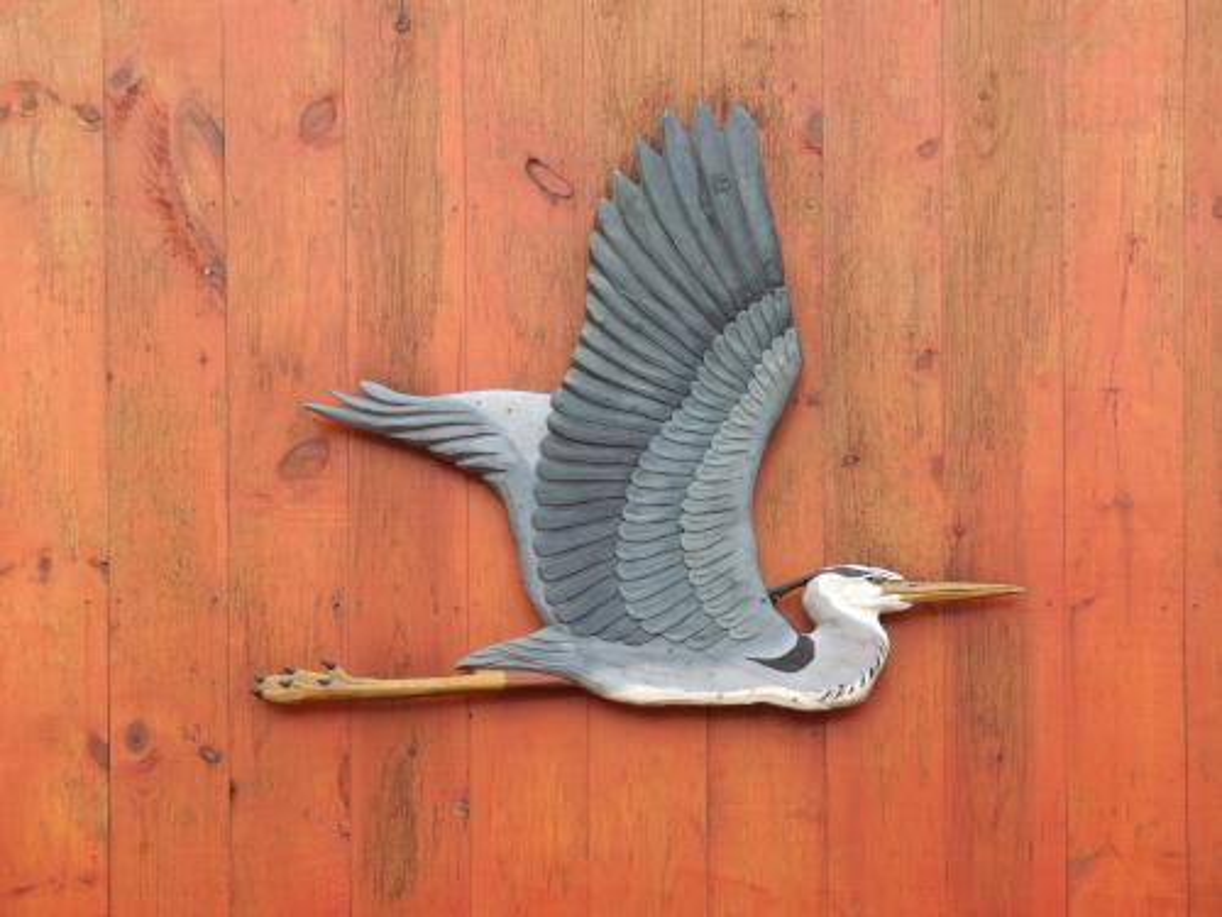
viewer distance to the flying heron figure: 2.29 m.
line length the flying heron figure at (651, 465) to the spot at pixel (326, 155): 0.53 m.
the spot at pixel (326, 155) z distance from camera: 2.32 m.
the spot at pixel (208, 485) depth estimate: 2.30 m.
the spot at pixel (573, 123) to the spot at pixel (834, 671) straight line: 0.72 m.
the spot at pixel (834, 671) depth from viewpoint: 2.30 m.
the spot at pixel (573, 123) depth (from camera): 2.35 m.
